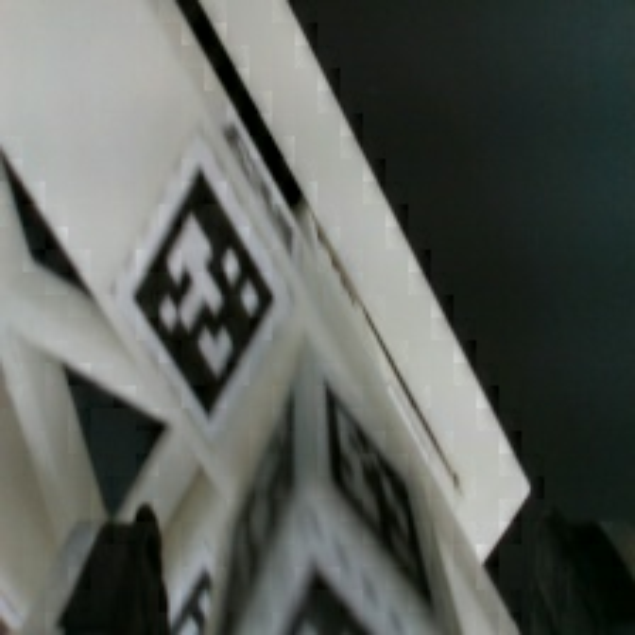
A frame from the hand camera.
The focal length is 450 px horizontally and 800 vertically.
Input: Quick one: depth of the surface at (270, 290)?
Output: 3.5 inches.
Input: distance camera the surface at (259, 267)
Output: 3.5 inches.
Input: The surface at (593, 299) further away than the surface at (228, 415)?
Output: Yes.
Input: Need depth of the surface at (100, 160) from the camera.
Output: 3.2 inches.
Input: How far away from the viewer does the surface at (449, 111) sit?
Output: 7.1 inches.
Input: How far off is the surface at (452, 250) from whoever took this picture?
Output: 7.5 inches.
